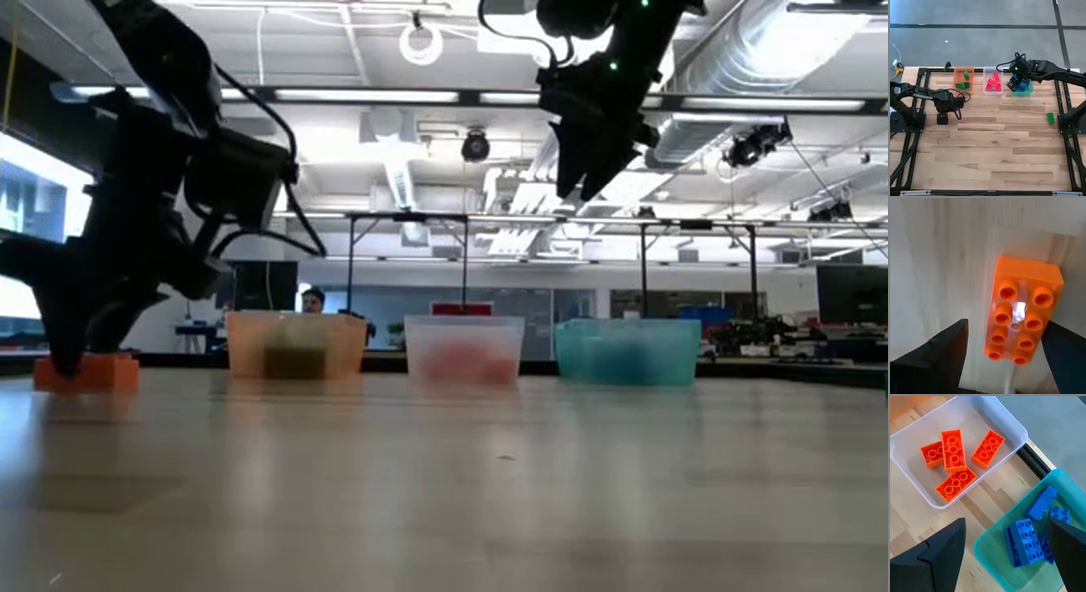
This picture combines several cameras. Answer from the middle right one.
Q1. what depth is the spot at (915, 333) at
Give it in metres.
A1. Roughly 0.139 m from the viewpoint.

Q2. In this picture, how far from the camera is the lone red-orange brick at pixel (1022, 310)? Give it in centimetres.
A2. Roughly 8.5 cm.

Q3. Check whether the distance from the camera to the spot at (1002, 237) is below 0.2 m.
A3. yes

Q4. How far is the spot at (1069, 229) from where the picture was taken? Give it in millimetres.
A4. The spot at (1069, 229) sits about 80 mm away.

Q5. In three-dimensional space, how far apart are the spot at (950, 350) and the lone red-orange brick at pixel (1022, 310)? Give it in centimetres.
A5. The distance is about 3.8 cm.

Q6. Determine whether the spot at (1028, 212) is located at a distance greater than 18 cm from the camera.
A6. no

